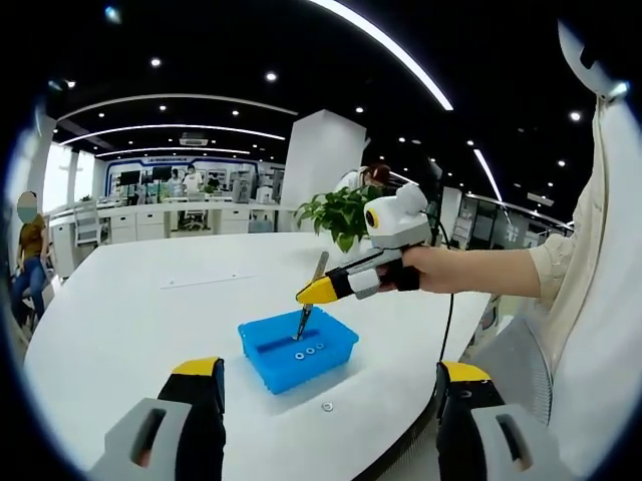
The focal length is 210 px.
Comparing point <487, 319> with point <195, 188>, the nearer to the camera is point <487, 319>.
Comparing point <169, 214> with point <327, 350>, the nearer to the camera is point <327, 350>.
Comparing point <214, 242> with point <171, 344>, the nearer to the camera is point <171, 344>.
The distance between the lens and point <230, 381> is 25 cm.
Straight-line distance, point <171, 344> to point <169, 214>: 284 cm.
